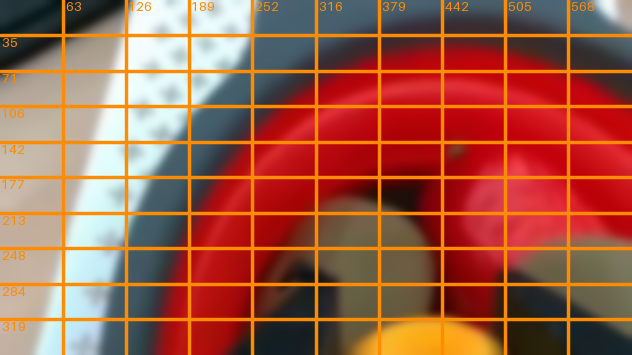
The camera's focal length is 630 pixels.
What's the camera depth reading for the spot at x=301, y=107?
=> About 16.3 centimetres
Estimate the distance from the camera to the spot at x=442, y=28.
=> About 16.9 centimetres
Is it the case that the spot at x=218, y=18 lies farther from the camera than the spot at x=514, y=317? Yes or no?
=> Yes
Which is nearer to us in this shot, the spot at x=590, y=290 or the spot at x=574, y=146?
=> The spot at x=590, y=290
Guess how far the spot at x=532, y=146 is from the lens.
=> About 19.2 centimetres
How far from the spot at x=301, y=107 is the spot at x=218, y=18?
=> About 9.2 centimetres
